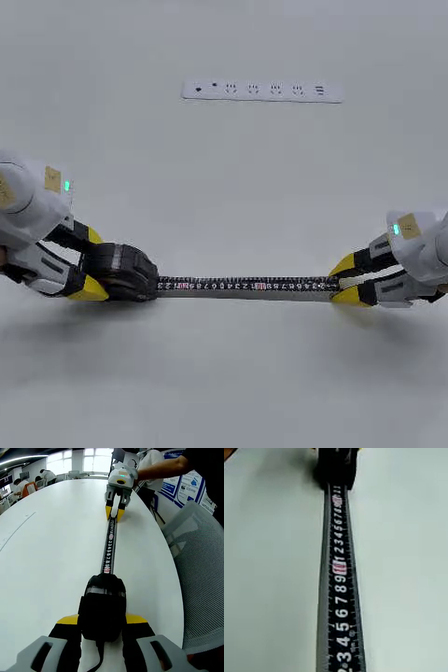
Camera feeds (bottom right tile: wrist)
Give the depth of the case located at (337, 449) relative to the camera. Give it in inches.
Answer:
Approx. 9.9 in
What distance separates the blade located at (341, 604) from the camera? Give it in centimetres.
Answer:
Approx. 15.8 cm
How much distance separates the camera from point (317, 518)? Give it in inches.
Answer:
Approx. 9.5 in
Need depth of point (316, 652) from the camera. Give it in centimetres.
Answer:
Approx. 14.3 cm
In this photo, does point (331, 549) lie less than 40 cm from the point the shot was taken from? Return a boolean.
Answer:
True
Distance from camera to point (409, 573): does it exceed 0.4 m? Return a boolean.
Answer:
False
